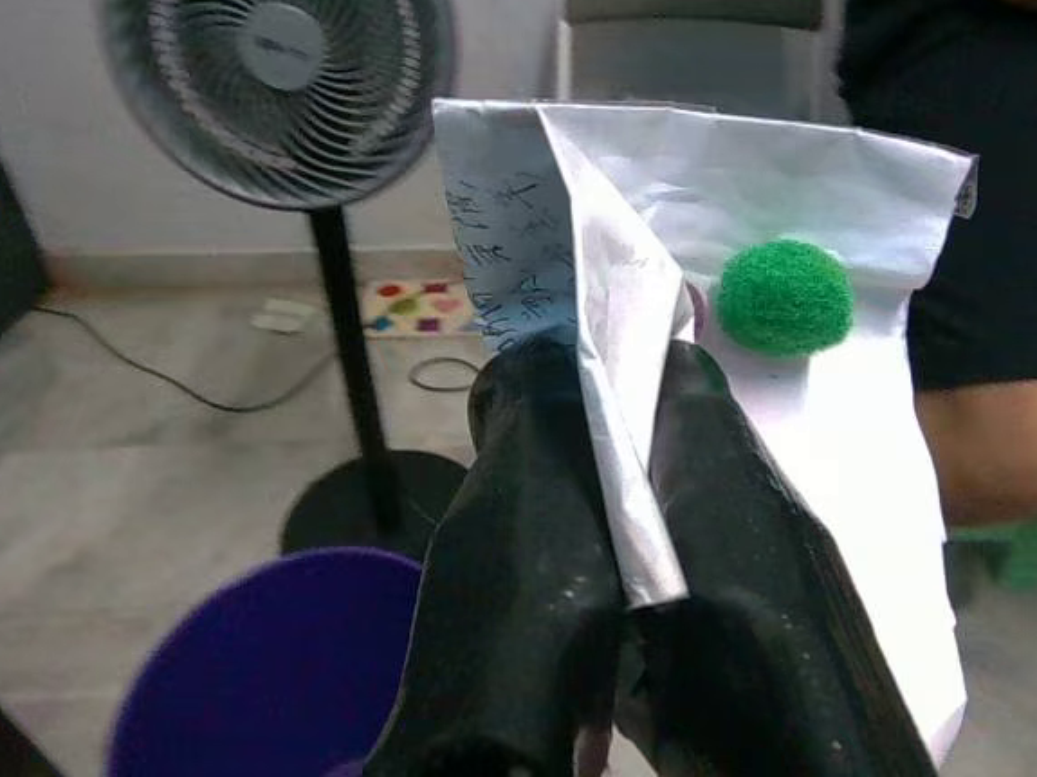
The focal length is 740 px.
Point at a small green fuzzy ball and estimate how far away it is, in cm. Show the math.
Location: (787, 296)
Edge pixels: (711, 298), (852, 298)
Size in pixels = 852 - 711 = 141 px
Physical size ≈ 2.0 cm
Distance from the camera = focal length · physical size / size in pixels = 740 · 2.0 / 141 = 10.5 cm
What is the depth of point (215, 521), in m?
1.00
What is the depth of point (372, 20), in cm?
56.7
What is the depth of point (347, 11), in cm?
56.0
